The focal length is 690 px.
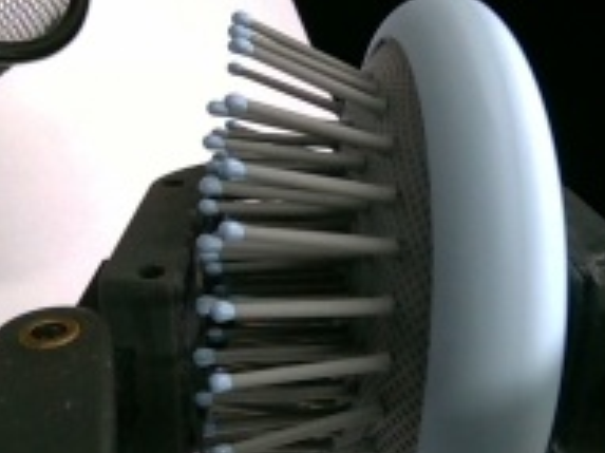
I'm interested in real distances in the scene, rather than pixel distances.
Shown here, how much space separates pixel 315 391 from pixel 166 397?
19mm

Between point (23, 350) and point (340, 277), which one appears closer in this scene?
point (23, 350)

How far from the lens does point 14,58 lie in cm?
17.2

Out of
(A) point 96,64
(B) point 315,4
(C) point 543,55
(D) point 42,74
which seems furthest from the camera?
(B) point 315,4

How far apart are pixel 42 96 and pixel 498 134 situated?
27.3cm

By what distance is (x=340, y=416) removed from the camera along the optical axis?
89 millimetres

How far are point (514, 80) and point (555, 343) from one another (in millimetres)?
32

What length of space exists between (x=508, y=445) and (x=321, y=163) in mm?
44

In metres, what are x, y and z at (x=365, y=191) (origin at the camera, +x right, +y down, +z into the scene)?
(0.009, -0.005, 0.092)

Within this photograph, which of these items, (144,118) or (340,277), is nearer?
(340,277)

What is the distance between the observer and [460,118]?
0.083 m

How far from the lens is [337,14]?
3.946 feet

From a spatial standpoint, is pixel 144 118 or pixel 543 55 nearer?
pixel 144 118

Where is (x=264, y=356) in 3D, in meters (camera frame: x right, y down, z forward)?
(-0.005, 0.017, 0.088)

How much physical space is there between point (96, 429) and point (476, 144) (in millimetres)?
51

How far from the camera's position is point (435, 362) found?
0.258 ft

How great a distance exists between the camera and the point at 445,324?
0.078m

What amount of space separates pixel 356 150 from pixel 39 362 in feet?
0.165

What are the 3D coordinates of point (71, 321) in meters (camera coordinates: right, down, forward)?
(-0.026, 0.011, 0.077)

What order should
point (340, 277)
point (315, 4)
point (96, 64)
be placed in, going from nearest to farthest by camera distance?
1. point (340, 277)
2. point (96, 64)
3. point (315, 4)

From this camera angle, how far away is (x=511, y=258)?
3.01 inches

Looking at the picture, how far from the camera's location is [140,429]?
3.33 inches

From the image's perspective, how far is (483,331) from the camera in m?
0.076
